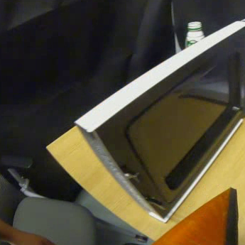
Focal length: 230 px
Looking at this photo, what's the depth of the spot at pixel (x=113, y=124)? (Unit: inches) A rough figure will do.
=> About 8 inches.
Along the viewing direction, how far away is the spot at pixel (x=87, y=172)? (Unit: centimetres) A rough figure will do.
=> About 51 centimetres.
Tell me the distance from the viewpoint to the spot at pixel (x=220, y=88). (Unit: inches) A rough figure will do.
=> About 14 inches.
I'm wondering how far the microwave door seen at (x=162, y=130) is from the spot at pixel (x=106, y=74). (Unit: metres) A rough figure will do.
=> About 0.83 metres.
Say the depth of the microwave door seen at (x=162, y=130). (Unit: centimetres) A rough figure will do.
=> About 27 centimetres.
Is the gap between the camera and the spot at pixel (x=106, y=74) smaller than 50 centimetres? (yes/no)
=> No.
